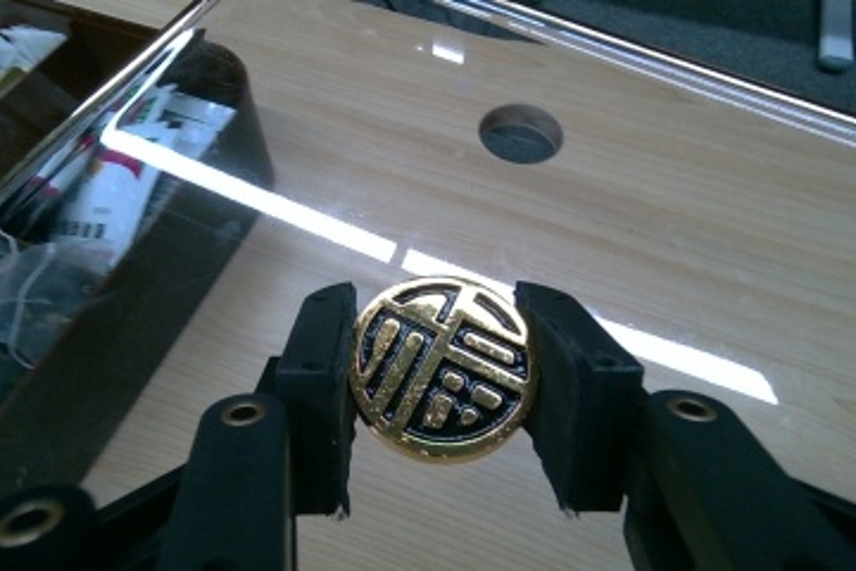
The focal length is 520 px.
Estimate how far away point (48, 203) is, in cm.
22.7
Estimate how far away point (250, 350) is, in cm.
24.0
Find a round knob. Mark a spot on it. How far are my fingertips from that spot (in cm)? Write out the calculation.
Where the fingertips would meet: pixel (429, 315), depth ≈ 11.2 cm
Round knob: pixel (441, 367), depth ≈ 8.4 cm
Forward = object depth - fingertip depth = 8.4 - 11.2 = -2.8 cm
Right of the fingertips ≈ 0.0 cm
Down from the fingertips ≈ 0.7 cm
Straight-line distance = √(forward² + right² + down²) = √((-2.8)² + 0.0² + 0.7²) = 2.9 cm
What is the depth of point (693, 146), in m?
0.302
